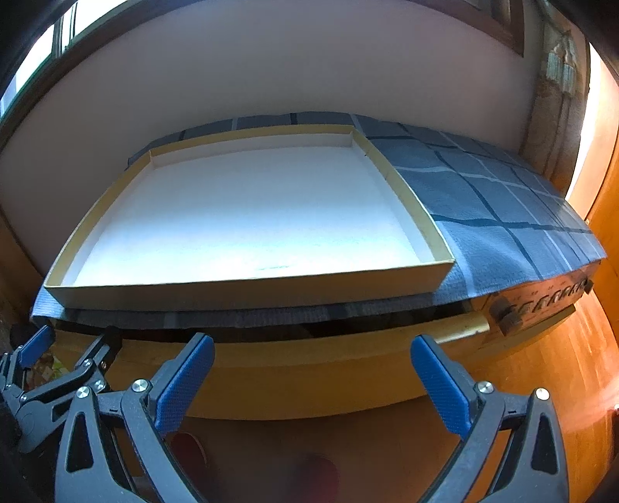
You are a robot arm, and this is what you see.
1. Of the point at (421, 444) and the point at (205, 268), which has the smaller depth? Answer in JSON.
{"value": "point at (205, 268)"}
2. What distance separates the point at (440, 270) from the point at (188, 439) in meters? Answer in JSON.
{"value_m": 0.646}
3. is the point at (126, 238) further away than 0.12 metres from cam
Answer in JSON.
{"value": true}
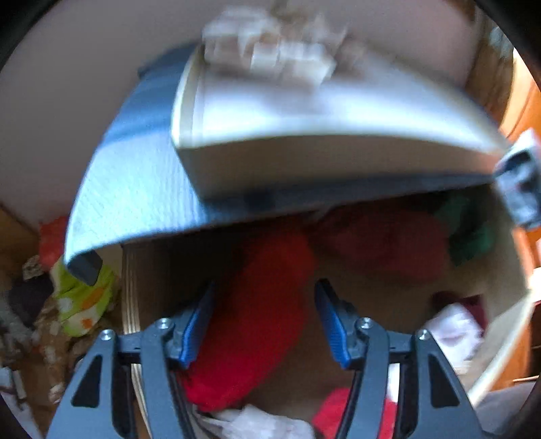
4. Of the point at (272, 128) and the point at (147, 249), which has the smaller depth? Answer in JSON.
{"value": "point at (272, 128)"}
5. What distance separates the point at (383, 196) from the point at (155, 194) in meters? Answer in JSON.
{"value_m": 0.106}
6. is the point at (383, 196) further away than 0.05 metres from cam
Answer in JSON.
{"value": true}
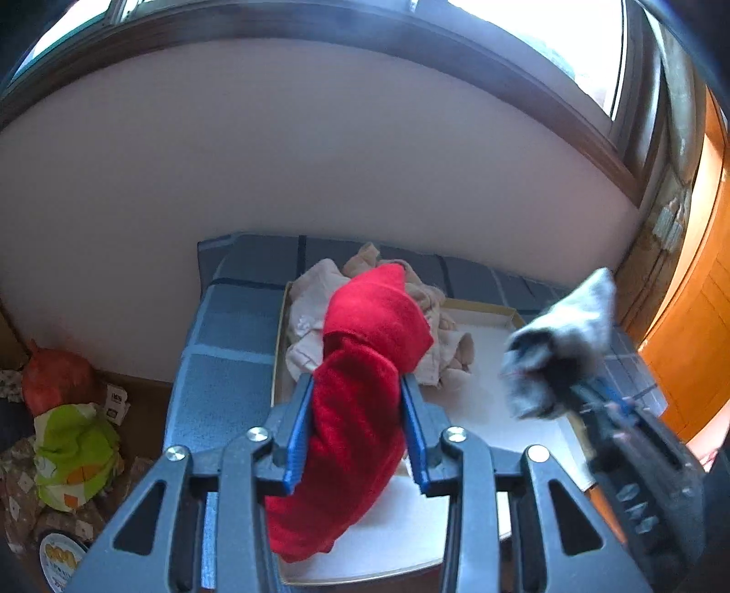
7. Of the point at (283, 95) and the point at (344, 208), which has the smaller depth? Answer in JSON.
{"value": "point at (283, 95)"}
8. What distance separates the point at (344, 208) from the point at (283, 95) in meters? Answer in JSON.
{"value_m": 0.178}
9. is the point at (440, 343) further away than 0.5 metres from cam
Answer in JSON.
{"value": false}
